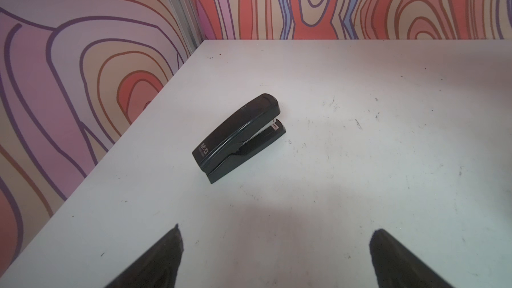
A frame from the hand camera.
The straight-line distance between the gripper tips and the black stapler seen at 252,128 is 12 centimetres.
